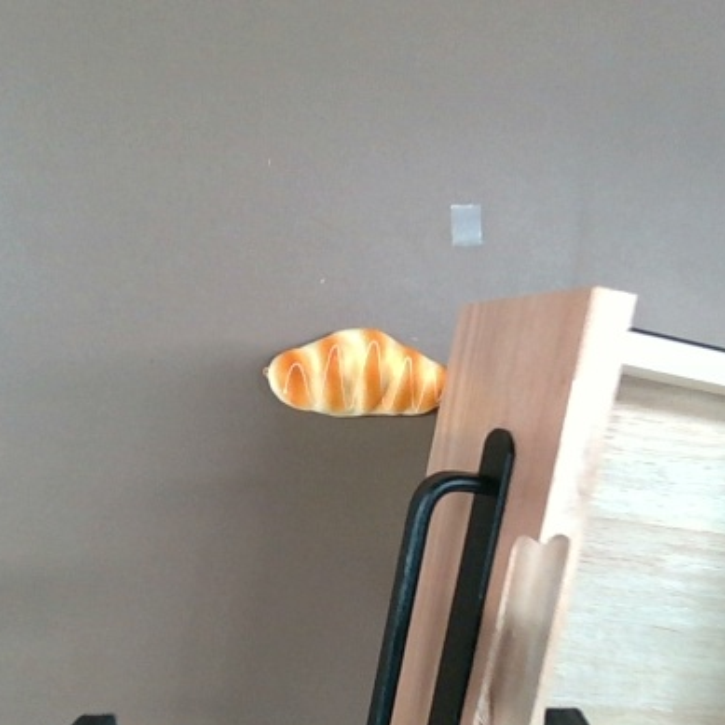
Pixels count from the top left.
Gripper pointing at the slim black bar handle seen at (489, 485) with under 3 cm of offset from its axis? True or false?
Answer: false
